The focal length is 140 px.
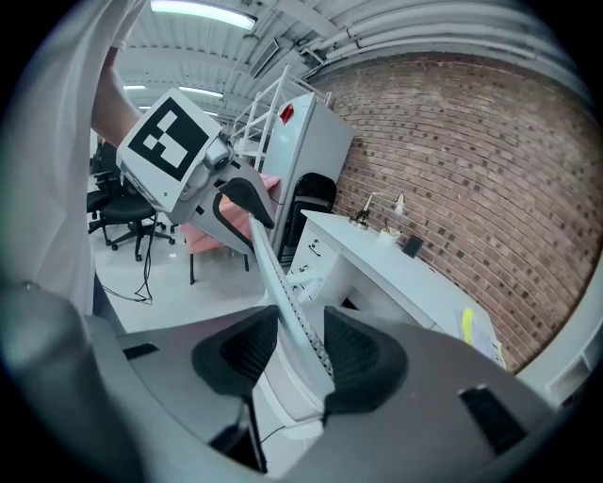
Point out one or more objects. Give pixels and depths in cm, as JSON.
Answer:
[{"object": "backrest", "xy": [278, 279], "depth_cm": 12.3}]

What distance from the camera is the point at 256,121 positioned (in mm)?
1429

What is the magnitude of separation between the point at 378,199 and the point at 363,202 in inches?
5.40

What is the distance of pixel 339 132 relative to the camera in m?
0.994

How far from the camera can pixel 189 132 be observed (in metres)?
0.092

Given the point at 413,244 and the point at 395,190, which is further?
the point at 395,190

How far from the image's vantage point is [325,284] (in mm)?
790

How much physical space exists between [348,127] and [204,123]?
1326 millimetres

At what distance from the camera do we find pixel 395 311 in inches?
31.39

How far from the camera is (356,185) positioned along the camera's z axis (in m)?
1.188

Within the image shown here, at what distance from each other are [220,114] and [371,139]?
5713 mm

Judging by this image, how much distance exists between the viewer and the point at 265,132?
118.8cm

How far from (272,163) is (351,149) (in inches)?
29.76

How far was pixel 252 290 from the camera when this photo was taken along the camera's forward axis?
1102 mm

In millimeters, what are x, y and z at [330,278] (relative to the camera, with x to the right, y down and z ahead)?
(164, 232, 782)

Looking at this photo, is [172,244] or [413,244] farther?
[172,244]

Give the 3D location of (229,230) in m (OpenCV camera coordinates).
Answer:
(-0.086, -0.009, 0.161)

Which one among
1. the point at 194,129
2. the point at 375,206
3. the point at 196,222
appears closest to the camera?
the point at 194,129
